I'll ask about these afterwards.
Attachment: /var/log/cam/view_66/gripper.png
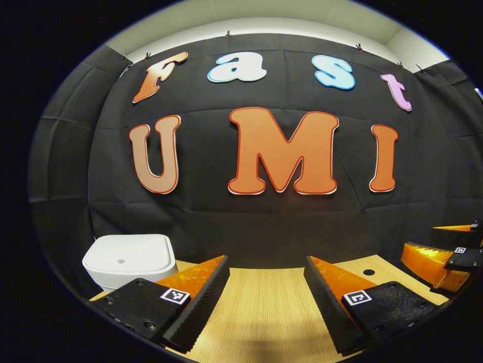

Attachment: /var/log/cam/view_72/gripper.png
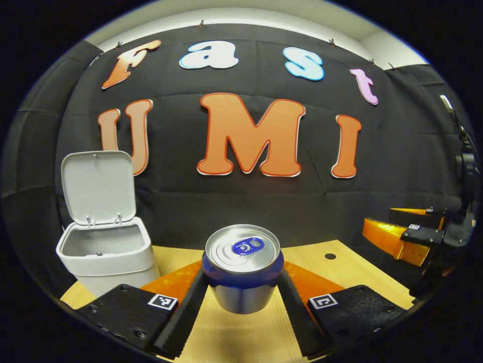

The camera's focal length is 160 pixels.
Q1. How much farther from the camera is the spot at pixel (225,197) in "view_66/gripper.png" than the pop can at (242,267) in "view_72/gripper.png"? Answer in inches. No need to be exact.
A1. 18 inches

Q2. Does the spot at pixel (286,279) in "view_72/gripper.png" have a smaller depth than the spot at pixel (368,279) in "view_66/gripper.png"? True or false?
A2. True

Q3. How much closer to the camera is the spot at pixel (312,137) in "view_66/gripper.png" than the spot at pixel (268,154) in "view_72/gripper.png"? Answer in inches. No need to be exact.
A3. 3 inches

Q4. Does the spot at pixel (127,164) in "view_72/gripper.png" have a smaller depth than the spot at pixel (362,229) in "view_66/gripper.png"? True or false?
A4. True

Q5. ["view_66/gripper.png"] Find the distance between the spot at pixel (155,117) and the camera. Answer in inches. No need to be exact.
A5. 22 inches

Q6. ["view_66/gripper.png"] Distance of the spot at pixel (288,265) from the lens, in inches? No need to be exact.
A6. 22 inches

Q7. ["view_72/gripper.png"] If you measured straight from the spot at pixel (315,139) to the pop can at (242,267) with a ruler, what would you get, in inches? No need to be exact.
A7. 24 inches

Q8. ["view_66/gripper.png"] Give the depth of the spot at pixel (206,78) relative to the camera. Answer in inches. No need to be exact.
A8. 21 inches

